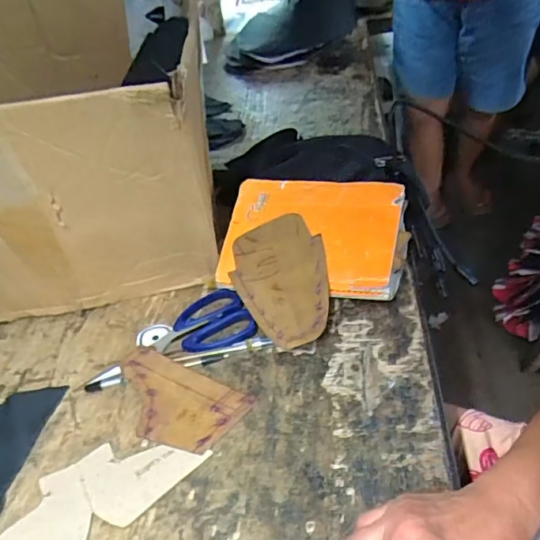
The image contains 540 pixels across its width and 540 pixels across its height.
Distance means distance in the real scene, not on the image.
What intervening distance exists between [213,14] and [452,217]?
41.43 inches

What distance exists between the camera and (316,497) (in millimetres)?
356

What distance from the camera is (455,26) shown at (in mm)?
1303

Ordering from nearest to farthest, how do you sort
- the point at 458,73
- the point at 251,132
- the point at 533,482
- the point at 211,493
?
1. the point at 533,482
2. the point at 211,493
3. the point at 251,132
4. the point at 458,73

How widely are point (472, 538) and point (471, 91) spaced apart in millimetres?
1385

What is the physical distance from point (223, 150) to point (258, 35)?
40.6 centimetres

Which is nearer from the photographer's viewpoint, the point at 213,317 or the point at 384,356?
the point at 384,356

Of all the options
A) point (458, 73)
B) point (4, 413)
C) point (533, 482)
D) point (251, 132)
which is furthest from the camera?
point (458, 73)

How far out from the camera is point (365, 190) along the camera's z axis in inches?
21.75

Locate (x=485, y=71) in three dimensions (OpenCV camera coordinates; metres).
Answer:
(0.595, -0.535, 1.339)

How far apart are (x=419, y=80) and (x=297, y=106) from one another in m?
0.654

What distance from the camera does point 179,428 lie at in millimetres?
428

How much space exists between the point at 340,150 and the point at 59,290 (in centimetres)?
36.1

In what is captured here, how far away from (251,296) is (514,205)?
167.9cm

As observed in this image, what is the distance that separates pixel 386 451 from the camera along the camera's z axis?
375mm

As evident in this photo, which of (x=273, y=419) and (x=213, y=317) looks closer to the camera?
(x=273, y=419)

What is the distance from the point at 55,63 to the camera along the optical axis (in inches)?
28.61

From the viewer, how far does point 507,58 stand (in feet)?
4.349

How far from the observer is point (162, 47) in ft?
2.064

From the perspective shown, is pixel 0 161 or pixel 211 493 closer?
pixel 211 493

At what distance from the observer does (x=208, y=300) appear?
21.89 inches

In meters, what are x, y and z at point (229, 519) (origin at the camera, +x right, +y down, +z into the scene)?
(-0.031, 0.195, 0.357)

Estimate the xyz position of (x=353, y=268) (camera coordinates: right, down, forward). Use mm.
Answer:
(90, 0, 505)
